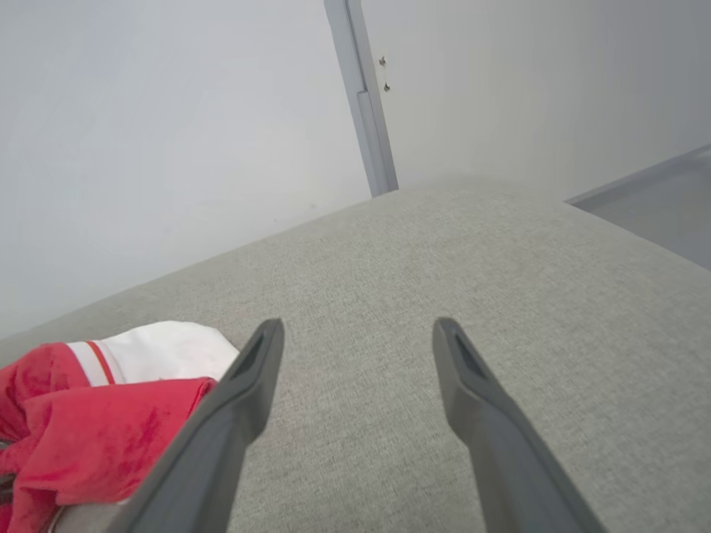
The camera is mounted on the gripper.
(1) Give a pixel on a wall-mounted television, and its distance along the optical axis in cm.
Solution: not visible
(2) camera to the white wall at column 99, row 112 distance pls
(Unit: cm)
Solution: roughly 44.2 cm
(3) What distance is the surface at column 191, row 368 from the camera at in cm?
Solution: roughly 23.2 cm
